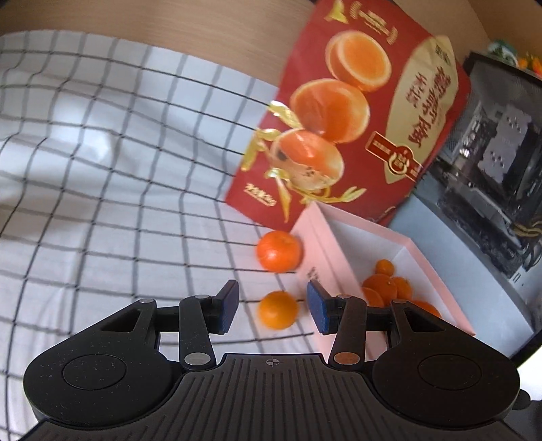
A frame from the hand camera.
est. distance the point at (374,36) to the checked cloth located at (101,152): 32.1 centimetres
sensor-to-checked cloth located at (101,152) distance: 20.8 centimetres
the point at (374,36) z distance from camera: 21.2 centimetres
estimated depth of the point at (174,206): 27.5 centimetres
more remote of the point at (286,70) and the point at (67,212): the point at (286,70)
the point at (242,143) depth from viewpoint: 34.0 centimetres
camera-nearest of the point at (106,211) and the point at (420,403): the point at (420,403)
